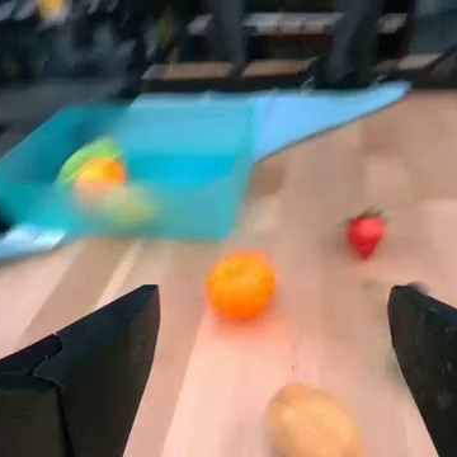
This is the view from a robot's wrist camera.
How should the gripper move sideways to get away from the strawberry at (366,226): to the left or to the right?
left
so is the orange ball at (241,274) within 39cm of the fingertips in a straight line or what? (Y/N)
Y
Does a forward translation of 44cm carry the gripper's fingertips past the point level with the strawberry at (366,226)? (Y/N)
Y
